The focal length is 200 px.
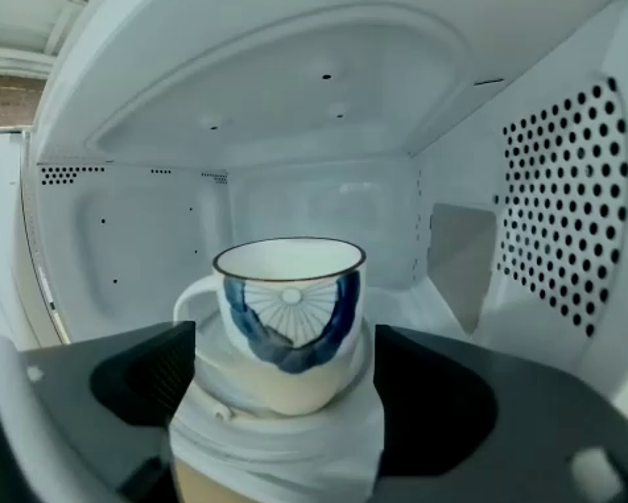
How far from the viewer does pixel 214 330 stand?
0.630 feet

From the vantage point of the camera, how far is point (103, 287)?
5.00 inches

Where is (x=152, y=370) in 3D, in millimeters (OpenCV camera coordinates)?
(-49, 39, 46)

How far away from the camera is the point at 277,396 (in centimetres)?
9.8

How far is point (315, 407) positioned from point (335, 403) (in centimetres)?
1.8

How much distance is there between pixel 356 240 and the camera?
29.2 centimetres

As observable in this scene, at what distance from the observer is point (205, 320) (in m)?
0.205

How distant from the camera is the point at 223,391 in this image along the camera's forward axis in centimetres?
12.6

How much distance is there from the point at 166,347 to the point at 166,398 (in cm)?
2.0

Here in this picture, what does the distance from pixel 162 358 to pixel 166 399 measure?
1.8cm

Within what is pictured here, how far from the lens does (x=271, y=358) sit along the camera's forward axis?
0.273 ft

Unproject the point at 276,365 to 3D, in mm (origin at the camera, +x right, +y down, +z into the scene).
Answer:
(-16, 52, 84)

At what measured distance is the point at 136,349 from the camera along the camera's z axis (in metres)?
0.044

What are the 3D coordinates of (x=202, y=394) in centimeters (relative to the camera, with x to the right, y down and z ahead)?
(-7.9, 10.9, 11.9)

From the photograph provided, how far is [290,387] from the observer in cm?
9.1
